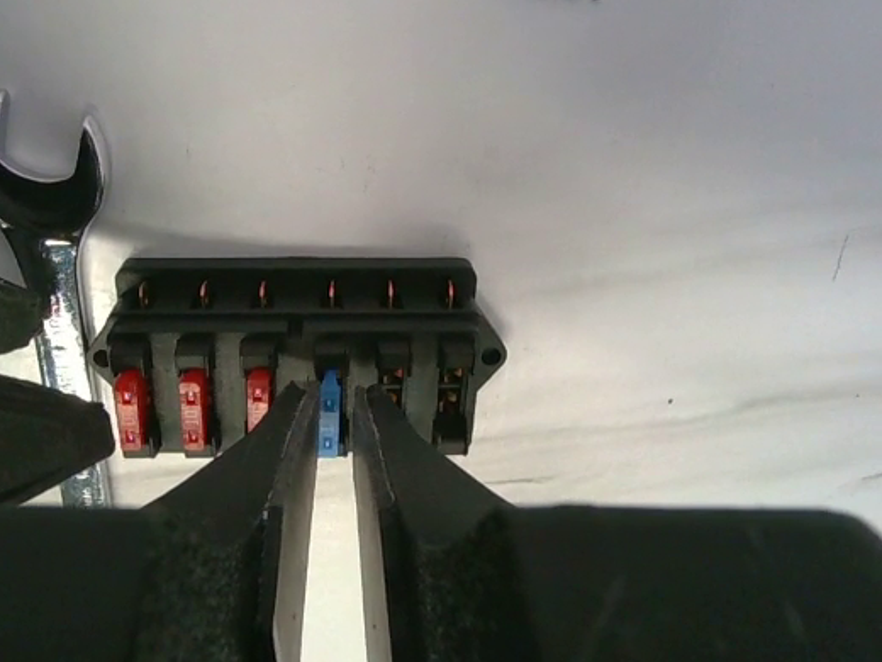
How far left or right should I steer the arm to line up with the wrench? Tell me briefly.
7.1 cm to the left, more or less.
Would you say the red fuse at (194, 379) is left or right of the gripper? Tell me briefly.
Looks like left.
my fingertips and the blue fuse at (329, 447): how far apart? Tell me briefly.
1.9 cm, roughly.
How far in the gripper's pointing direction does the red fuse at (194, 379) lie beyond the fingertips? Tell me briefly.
0.7 cm forward.
